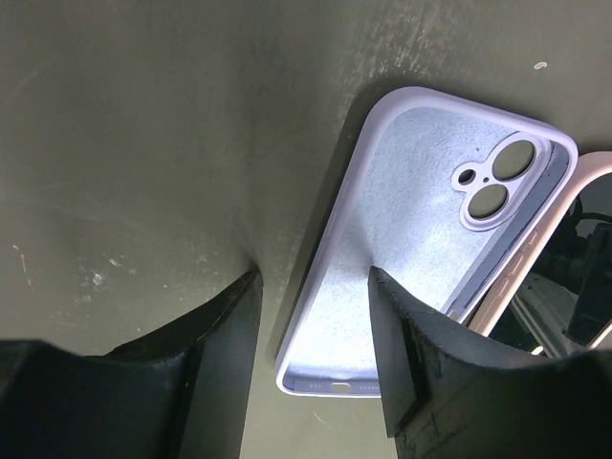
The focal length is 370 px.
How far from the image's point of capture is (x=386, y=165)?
0.126 m

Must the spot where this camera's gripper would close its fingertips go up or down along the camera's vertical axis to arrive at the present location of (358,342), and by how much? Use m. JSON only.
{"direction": "down", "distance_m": 0.037}

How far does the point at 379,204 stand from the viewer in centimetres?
13.5

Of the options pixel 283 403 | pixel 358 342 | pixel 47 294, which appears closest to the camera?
pixel 47 294

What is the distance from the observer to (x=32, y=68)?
9.5cm

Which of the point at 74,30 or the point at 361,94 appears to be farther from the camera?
the point at 361,94

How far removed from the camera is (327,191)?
5.13 inches

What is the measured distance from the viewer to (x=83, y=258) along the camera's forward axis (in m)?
0.132

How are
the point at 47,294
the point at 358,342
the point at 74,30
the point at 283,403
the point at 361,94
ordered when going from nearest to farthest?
the point at 74,30
the point at 361,94
the point at 47,294
the point at 358,342
the point at 283,403

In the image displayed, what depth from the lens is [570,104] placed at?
0.407 feet

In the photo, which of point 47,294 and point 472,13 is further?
point 47,294

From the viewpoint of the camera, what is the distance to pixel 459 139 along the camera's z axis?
124 millimetres

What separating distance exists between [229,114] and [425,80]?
0.060 m

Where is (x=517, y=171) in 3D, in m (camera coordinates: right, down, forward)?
(0.077, -0.022, 0.139)

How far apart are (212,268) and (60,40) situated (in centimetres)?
8.4

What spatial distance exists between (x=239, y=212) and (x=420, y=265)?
3.12 inches

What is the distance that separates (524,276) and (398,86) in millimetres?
100

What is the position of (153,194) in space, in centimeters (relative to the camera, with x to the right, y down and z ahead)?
(-5.1, -1.2, 12.1)

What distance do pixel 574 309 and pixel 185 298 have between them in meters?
0.180

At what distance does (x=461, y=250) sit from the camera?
0.156m

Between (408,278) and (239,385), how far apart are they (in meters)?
0.085

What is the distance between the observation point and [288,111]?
0.111m

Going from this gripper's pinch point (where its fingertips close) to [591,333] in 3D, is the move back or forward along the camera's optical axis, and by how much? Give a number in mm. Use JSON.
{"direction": "forward", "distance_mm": 44}

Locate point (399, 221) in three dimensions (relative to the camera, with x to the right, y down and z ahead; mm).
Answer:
(33, -3, 142)

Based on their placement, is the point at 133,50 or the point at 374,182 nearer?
the point at 133,50

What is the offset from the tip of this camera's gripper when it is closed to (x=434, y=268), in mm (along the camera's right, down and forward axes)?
(52, -3, 11)

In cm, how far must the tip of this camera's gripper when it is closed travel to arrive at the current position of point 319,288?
0.7
